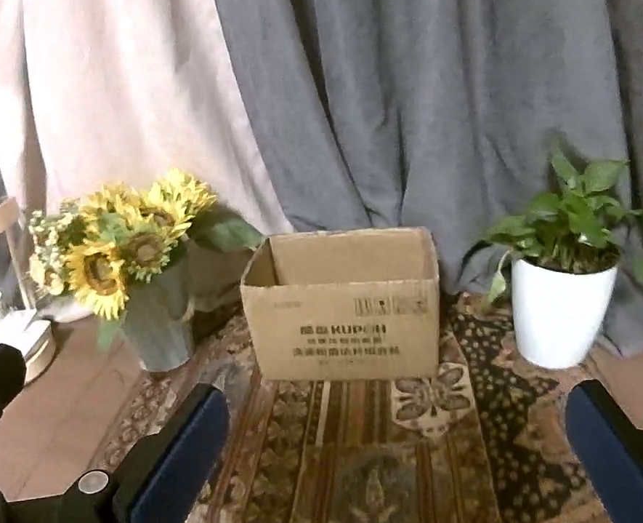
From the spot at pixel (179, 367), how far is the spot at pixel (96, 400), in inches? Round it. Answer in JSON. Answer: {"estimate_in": 6}
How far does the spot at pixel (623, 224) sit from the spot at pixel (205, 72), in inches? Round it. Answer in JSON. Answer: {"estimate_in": 24}
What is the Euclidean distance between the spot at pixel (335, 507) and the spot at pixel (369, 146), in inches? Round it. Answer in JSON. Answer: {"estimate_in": 17}
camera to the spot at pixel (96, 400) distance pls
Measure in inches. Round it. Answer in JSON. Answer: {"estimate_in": 23}
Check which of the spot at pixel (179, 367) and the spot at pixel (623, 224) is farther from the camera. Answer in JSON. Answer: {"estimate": "spot at pixel (179, 367)"}
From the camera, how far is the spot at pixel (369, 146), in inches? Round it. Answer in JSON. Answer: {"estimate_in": 23}
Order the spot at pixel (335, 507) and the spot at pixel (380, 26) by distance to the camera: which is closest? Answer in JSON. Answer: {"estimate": "spot at pixel (335, 507)"}
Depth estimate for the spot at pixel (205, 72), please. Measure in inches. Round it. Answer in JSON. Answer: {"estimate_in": 24}
